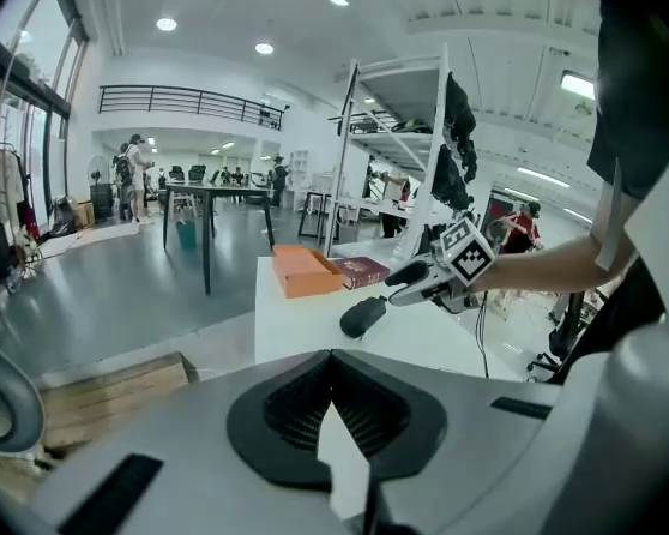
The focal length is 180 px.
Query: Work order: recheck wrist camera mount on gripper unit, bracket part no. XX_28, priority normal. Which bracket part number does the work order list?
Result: The work order lists bracket part no. XX_28.
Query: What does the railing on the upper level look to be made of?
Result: Dark painted metal
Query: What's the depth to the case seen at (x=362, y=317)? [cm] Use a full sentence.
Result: Looking through the camera, the case seen at (x=362, y=317) is about 42.2 cm away.
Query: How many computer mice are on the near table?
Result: One
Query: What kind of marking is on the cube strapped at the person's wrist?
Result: Black and white square fiducial marker
